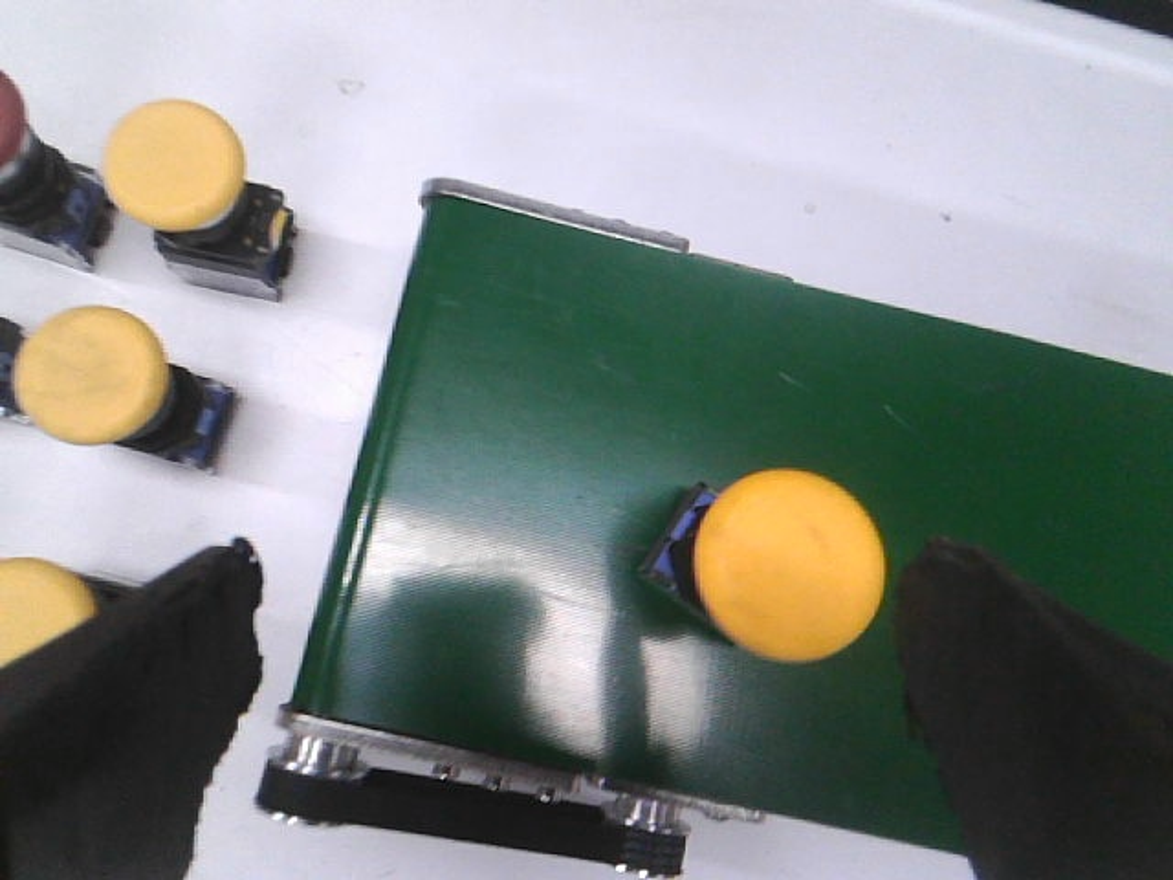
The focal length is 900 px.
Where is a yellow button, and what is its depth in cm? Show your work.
Position in the image: (789, 560)
Endpoints: (789, 470), (789, 660)
Apparent size = 660 - 470 = 190 px
Real size ≈ 3.8 cm
Depth = focal length · real size / apparent size = 900 · 3.8 / 190 = 18.0 cm
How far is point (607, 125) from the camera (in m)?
0.351
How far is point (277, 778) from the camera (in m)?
0.226
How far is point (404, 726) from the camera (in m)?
0.233
